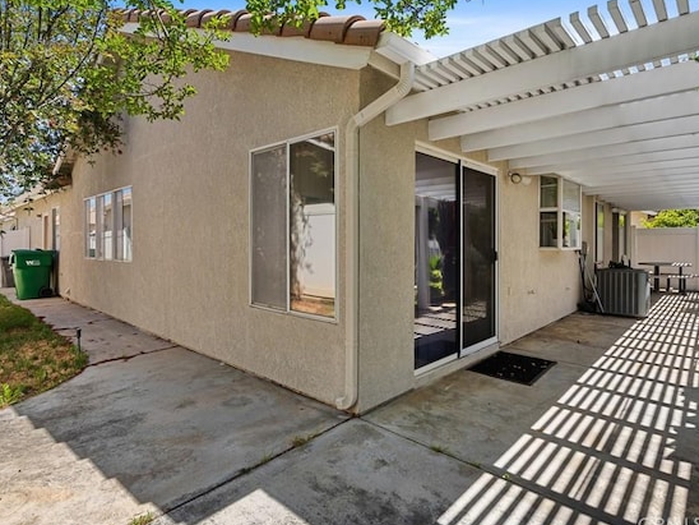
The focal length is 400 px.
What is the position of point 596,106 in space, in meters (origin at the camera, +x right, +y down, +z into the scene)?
(2.08, -1.31, 3.30)

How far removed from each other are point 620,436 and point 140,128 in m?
8.35

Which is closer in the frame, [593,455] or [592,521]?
[592,521]

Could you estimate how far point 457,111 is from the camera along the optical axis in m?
4.26

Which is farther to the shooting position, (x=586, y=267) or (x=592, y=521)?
(x=586, y=267)

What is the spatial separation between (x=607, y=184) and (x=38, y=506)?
31.3 ft

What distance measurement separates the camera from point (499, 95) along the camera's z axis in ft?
10.3

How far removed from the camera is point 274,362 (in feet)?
14.7

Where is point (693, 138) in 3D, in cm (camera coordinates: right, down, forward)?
(410, -147, 466)

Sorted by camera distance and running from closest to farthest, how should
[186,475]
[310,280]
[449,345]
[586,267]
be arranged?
1. [186,475]
2. [310,280]
3. [449,345]
4. [586,267]

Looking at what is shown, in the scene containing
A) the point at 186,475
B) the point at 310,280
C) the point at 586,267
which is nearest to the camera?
the point at 186,475

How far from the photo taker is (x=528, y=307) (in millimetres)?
6687

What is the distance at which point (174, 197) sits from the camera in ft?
20.6

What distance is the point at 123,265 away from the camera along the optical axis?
26.0 feet

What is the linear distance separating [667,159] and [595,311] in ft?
14.3

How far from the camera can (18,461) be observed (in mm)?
2937

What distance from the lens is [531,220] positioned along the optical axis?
6676 millimetres

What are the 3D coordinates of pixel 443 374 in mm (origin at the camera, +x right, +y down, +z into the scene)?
(1110, 1325, 4657)

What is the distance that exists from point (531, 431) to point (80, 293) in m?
10.6

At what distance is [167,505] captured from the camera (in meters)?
2.42

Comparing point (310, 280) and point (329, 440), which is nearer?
point (329, 440)

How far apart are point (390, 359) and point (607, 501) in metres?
2.02

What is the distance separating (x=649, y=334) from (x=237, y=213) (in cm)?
709
